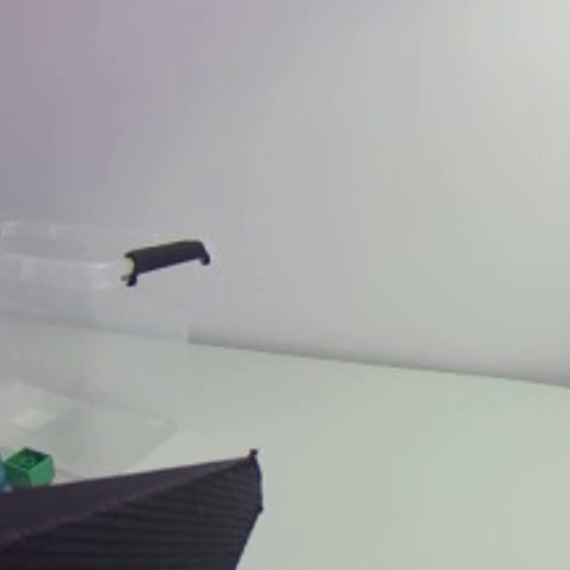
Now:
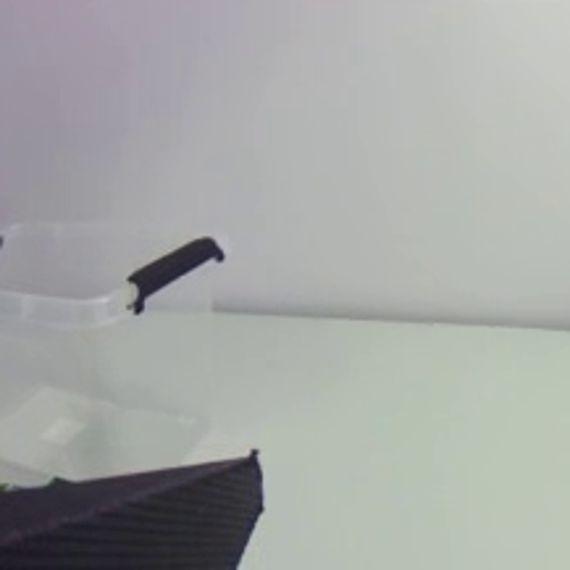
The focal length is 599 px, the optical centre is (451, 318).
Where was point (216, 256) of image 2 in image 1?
[202, 258]
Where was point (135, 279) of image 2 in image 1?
[131, 256]
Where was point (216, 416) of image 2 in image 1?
[185, 424]
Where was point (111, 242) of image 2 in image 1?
[101, 245]
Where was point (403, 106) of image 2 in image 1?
[380, 156]
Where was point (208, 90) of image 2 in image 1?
[201, 128]
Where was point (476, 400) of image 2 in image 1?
[434, 426]
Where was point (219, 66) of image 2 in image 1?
[213, 106]
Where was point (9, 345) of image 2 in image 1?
[1, 311]
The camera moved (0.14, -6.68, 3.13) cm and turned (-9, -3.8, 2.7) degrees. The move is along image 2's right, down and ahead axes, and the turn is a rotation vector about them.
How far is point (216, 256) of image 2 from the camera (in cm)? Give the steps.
In image 1: (202, 258)
Lens distortion: too large to triangulate
Depth by eye: about 43.5 cm
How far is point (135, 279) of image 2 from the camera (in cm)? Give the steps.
In image 1: (131, 256)
Lens distortion: too large to triangulate
Depth by eye: about 34.5 cm
